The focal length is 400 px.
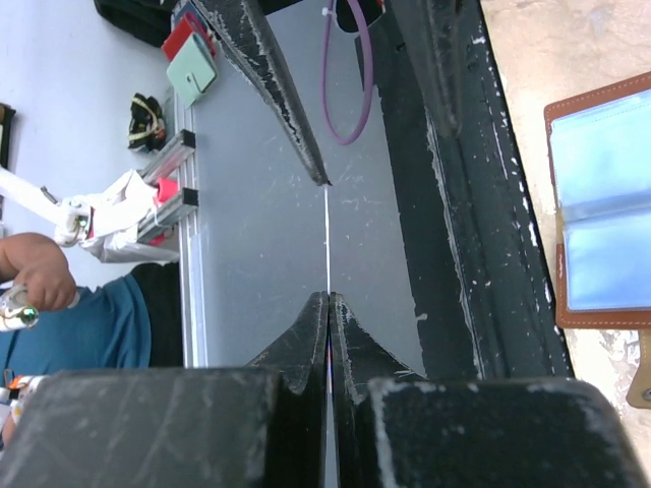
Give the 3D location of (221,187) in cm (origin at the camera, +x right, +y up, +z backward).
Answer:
(-17.5, 9.8, -62.2)

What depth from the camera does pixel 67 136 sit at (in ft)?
6.997

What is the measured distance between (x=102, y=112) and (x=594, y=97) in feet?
8.522

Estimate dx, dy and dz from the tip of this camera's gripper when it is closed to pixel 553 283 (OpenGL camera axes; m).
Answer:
(0.155, -0.005, -0.128)

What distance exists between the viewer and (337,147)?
0.435 metres

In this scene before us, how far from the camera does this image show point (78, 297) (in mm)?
861

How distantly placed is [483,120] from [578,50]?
0.247ft

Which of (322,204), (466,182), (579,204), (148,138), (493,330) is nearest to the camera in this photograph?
(579,204)

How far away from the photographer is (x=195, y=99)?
2.252 ft

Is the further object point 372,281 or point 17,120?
point 17,120

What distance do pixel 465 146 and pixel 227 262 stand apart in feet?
1.279

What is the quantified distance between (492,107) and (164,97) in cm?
265.8

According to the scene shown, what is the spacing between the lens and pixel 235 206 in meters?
0.586

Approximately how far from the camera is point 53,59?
2156mm

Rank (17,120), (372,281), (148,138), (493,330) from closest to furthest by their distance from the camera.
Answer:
1. (493,330)
2. (372,281)
3. (17,120)
4. (148,138)

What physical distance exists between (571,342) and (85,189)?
2446 millimetres

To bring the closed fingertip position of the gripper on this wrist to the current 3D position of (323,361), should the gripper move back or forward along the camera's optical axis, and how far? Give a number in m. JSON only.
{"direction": "back", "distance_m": 0.067}

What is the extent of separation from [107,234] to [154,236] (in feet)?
0.337

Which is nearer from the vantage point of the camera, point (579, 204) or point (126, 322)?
point (579, 204)

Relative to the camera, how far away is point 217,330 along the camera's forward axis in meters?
0.603

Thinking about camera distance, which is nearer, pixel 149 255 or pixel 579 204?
pixel 579 204

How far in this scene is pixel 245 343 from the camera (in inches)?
21.35

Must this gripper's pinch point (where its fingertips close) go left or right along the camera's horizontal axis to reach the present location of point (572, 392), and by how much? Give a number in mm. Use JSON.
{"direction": "right", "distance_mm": 21}

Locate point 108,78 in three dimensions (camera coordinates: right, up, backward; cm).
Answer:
(-132.2, 100.7, -232.2)

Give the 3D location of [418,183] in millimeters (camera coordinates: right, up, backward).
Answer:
(76, 59, -356)

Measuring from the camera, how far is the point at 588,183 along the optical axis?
255 millimetres

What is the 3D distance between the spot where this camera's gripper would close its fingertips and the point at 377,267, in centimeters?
23.8
